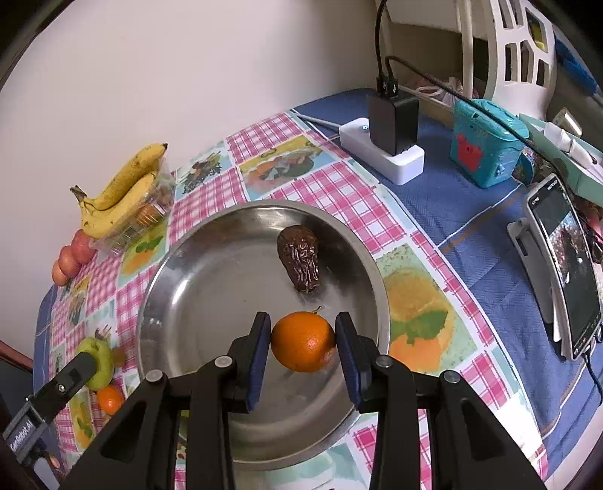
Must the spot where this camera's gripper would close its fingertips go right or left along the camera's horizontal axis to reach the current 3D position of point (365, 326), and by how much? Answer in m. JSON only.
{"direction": "right", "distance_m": 0.046}

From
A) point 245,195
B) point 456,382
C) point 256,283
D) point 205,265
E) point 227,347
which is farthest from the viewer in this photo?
point 245,195

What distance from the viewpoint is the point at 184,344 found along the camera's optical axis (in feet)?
0.667

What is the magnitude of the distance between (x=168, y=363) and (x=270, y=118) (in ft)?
1.420

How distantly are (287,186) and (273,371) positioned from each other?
0.648 ft

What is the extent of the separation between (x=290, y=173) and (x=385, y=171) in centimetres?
11.4

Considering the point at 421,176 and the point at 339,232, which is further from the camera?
the point at 421,176

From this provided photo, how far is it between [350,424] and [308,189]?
22.5cm

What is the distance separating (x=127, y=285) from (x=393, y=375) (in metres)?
0.347

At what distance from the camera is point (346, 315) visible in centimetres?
11.5

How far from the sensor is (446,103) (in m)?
0.292

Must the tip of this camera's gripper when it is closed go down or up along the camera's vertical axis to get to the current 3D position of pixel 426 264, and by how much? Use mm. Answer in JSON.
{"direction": "up", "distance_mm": 32}

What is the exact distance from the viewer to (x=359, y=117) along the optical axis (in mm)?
328

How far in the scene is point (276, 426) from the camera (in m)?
0.147

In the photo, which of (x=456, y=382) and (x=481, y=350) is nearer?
(x=456, y=382)

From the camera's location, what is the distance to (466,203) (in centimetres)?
19.2

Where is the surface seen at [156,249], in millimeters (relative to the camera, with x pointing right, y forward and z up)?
(-203, 282, 13)

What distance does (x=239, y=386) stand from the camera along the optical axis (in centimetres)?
7.2

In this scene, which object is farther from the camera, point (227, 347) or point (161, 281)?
point (161, 281)

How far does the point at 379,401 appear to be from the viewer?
67 mm

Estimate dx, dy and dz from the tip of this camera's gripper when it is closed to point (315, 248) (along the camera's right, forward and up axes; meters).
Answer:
(0.011, 0.056, 0.045)

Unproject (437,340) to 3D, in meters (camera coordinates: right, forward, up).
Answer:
(0.106, 0.147, -0.063)

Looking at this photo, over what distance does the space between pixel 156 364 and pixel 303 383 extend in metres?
0.147

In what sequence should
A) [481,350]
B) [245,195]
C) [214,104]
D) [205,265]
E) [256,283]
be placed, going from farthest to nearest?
[214,104]
[245,195]
[205,265]
[256,283]
[481,350]

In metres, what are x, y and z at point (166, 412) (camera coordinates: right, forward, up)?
(-0.045, 0.056, -0.052)

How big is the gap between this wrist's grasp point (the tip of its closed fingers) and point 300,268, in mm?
60

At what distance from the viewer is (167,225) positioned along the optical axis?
1.005 feet
